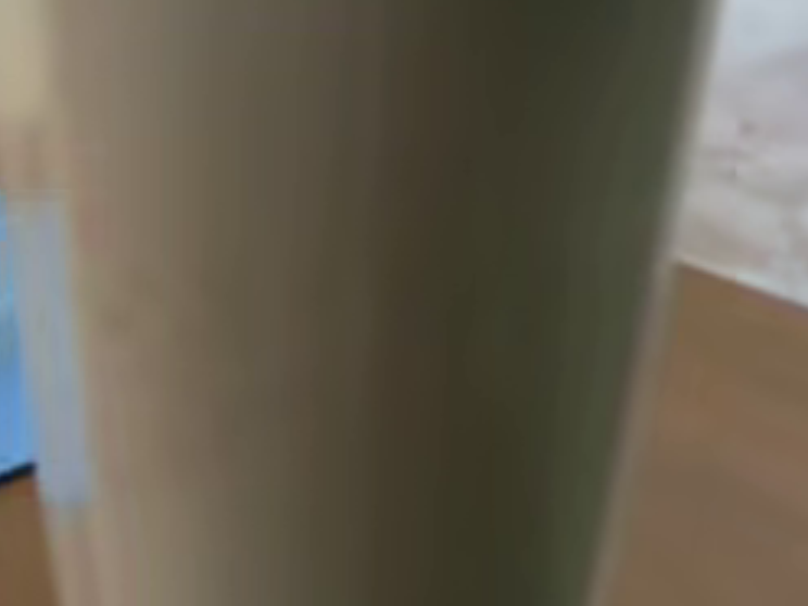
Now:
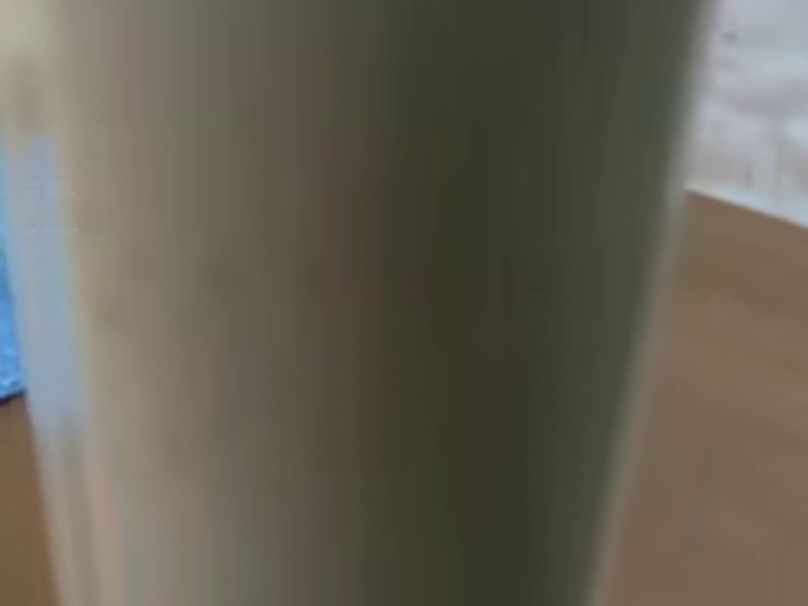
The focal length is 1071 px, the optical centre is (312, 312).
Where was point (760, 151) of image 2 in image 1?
[775, 237]
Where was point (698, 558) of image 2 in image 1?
out of view
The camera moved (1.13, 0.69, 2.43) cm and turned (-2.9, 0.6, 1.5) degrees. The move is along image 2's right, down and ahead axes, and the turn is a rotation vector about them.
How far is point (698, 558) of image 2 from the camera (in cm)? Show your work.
Same point in image 1: out of view, so can't triangulate
Depth by eye: about 32.2 cm
